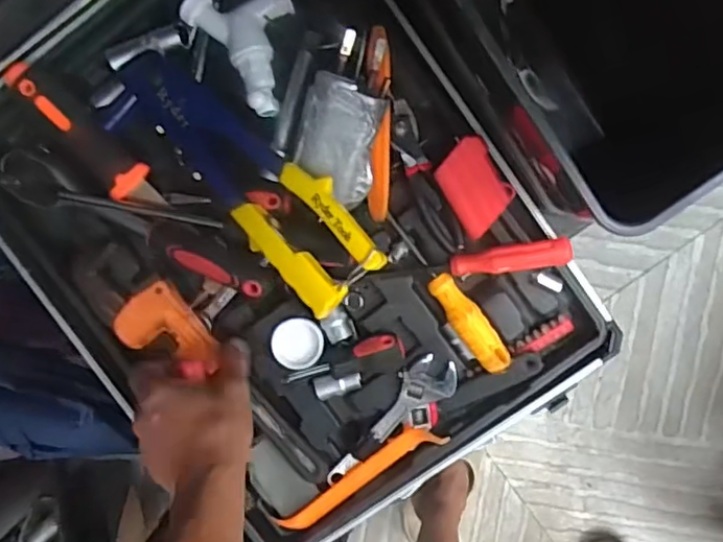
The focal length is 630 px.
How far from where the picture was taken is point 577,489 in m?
0.882

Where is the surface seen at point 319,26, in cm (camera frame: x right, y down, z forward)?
(-3.2, -18.9, 49.6)

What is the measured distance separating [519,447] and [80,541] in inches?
22.03

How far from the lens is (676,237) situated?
0.842 metres

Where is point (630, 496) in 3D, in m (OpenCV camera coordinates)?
(0.386, 0.324, 0.885)

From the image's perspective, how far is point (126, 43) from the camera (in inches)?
19.94

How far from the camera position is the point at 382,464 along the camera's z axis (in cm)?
52.7

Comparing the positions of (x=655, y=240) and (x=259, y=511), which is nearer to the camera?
(x=259, y=511)

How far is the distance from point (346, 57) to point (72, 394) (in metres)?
0.384

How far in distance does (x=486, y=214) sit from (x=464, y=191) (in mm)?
24

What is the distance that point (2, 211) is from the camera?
20.73 inches

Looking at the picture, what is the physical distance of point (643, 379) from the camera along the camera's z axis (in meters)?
0.858

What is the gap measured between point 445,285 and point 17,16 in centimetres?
38.3

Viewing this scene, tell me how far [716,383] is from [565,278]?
1.666 feet

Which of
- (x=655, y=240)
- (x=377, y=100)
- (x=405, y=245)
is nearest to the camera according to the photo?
(x=377, y=100)

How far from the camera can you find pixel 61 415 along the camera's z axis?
56.3 cm

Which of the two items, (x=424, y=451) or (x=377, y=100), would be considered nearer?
(x=377, y=100)

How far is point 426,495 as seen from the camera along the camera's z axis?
0.808m

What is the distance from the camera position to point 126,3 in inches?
19.71

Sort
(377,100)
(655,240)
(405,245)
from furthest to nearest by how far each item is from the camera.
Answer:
(655,240) → (405,245) → (377,100)

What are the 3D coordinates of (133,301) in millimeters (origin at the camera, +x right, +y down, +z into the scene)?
(-180, 24, 509)

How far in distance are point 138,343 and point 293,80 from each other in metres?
0.240

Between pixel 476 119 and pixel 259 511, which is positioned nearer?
pixel 476 119
